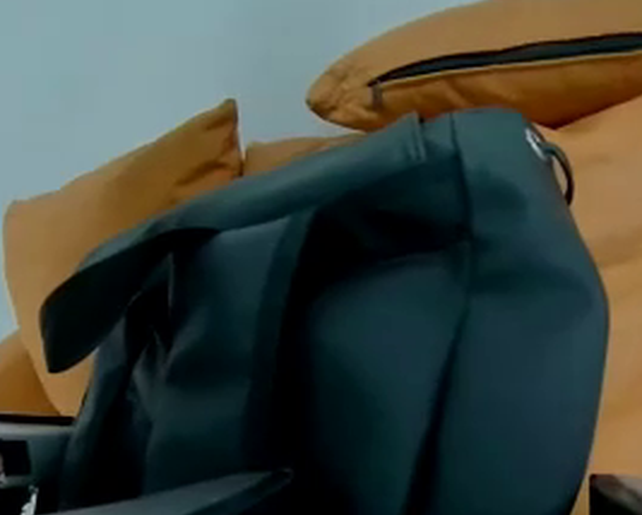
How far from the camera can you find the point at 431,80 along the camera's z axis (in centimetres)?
23.4

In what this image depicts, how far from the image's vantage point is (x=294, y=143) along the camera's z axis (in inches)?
13.69

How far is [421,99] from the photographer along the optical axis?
0.799 feet

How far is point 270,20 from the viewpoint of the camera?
0.439 m

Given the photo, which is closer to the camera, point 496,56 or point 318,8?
point 496,56

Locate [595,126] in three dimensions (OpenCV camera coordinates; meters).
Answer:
(0.156, -0.085, 0.171)

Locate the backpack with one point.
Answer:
[424,410]

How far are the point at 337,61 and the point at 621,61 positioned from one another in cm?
20.8

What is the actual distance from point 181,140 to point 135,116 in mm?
300

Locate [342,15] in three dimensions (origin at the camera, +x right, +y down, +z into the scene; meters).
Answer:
(0.010, -0.284, 0.402)

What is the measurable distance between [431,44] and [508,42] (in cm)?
5.4

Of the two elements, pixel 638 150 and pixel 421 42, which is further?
pixel 421 42

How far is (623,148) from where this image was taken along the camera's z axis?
15.2 centimetres

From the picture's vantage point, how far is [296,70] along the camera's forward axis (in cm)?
44.8

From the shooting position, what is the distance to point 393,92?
24.8 cm

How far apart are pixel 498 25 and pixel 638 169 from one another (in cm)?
14.7

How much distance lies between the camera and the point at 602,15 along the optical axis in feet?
0.596
